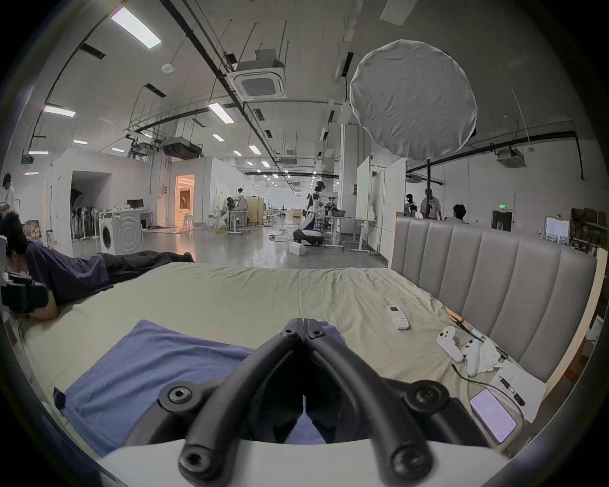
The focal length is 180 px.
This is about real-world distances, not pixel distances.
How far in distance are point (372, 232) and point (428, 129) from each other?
332.2cm

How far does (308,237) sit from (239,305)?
11.484ft

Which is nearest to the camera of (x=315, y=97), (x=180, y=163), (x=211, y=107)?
(x=211, y=107)

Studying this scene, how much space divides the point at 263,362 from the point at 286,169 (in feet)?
26.868

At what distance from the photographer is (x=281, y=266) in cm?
269.8

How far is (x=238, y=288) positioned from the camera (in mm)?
763

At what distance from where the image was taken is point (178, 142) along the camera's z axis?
4.822m

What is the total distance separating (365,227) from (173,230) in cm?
641.1

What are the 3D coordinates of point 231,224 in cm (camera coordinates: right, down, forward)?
(-262.4, -68.5, 611.2)

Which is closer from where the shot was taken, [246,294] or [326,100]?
[246,294]

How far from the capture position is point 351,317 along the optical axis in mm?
573

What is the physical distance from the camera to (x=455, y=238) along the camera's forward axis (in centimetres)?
56.2

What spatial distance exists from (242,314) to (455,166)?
30.304 ft

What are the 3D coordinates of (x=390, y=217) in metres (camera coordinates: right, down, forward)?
(1.527, -0.460, 2.968)

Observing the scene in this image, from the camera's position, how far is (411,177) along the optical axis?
7.901m

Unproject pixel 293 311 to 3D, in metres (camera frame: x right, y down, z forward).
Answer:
(-0.041, 0.241, 0.609)

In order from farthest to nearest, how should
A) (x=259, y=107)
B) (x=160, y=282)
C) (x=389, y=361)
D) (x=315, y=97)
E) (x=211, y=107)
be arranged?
(x=259, y=107), (x=315, y=97), (x=211, y=107), (x=160, y=282), (x=389, y=361)

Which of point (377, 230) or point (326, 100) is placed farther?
point (326, 100)

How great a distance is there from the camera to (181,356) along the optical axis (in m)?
0.317

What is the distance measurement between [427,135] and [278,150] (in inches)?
308.26

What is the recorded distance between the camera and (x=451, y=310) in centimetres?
53.2

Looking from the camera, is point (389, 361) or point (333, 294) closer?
point (389, 361)

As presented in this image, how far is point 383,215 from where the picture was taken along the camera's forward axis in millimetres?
3301
